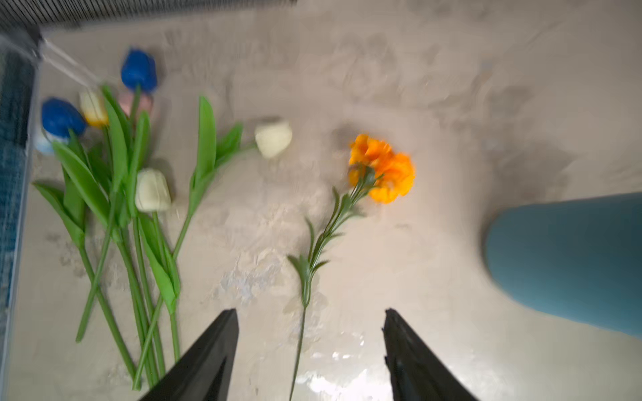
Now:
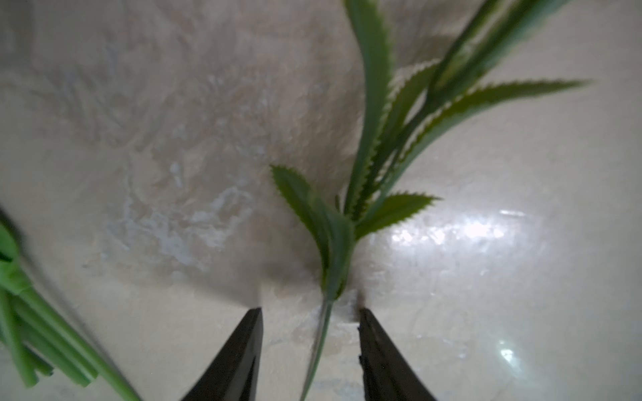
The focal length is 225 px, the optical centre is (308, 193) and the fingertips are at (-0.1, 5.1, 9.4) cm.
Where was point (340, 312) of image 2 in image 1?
[309, 320]
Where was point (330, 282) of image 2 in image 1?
[305, 298]
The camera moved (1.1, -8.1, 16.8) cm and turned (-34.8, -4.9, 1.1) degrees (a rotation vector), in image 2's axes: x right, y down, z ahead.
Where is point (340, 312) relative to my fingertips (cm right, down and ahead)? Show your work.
Match in image 1: (309, 320)
Lens distortion: small
With the camera's turn undone = (309, 320) rotated by (34.8, 4.9, -1.1) degrees = (328, 172)
Parallax in y = 172 − 312 = -140 px
Pixels from centre = 172 − 193 = -21 px
Depth = (focal length × move down − pixels from centre × move ahead) ÷ parallax = (225 × (-8.1) − (-21) × 16.8) ÷ (-140) = (-1822.5 − (-352.8)) ÷ (-140) = -1469.7 ÷ (-140) = 10.5 cm
Right of the camera ≈ 1.5 cm
Down from the camera ≈ 5.2 cm
Offset = (right, down, depth) − fingertips = (1.5, 5.2, 10.5) − (-0.1, 5.1, 9.4) = (1.6, 0.1, 1.1) cm
Between the fingers? maybe
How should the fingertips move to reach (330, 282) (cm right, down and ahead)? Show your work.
Match in image 1: (305, 298)
Lens distortion: small, but non-square pixels can throw off triangulation
Depth ≈ 8.4 cm
Right of the camera ≈ 0.8 cm
Down from the camera ≈ 3.1 cm
Offset = (right, down, depth) − fingertips = (0.8, 3.1, 8.4) − (-0.1, 5.1, 9.4) = (0.9, -2.0, -1.0) cm
Between the fingers? no
